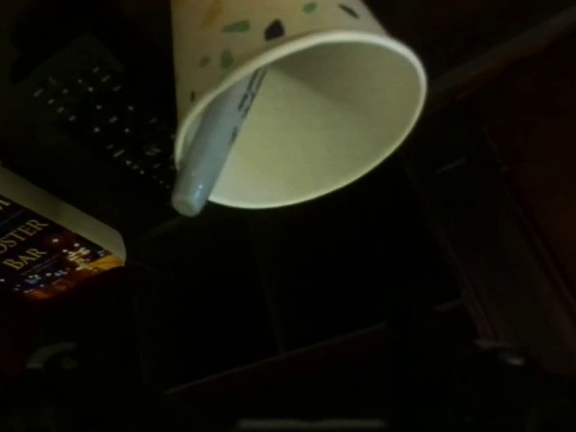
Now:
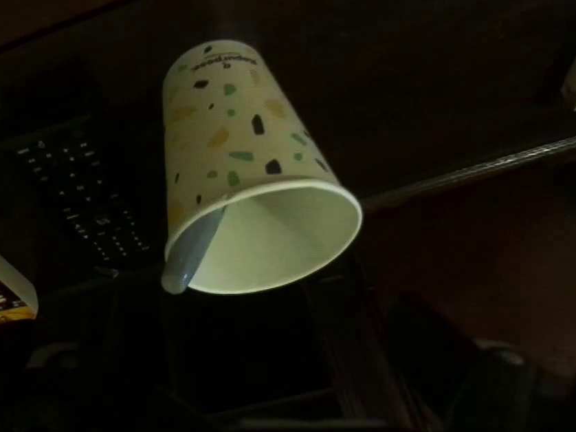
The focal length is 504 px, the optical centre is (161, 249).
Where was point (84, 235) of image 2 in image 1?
[140, 171]
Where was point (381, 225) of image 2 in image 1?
[517, 83]
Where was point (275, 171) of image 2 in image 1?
[276, 35]
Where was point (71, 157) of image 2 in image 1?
[88, 87]
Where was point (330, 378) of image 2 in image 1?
[459, 287]
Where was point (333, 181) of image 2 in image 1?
[362, 28]
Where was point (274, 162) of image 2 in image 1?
[276, 24]
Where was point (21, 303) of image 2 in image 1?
[106, 251]
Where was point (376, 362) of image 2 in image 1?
[522, 260]
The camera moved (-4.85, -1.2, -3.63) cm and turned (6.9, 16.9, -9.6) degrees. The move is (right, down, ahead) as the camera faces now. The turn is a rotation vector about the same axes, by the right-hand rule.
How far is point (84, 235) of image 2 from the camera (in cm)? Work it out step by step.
Match in image 1: (140, 171)
Lens distortion: small
Corrected for the turn = (140, 171) rotated by (-6.9, -16.9, 9.6) degrees = (-4, 215)
Parallax in x = -4 - 84 = -88 px
Pixels from centre = -4 - 161 = -165 px
Depth = (focal length × move right - pixels from centre × move ahead) / parallax = (504 × (-4.85) - (-165) × (-3.63)) / (-88) = (-2444.4 - 598.95) / (-88) = -3043.35 / (-88) = 34.6 cm
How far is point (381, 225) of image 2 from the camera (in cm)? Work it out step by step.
Match in image 1: (517, 83)
Lens distortion: small
Corrected for the turn = (517, 83) rotated by (-6.9, -16.9, 9.6) degrees = (337, 206)
Parallax in x = 337 - 381 = -44 px
Pixels from centre = 337 - 161 = 176 px
Depth = (focal length × move right - pixels from centre × move ahead) / parallax = (504 × (-4.85) - 176 × (-3.63)) / (-44) = (-2444.4 - (-638.88)) / (-44) = -1805.52 / (-44) = 41.0 cm
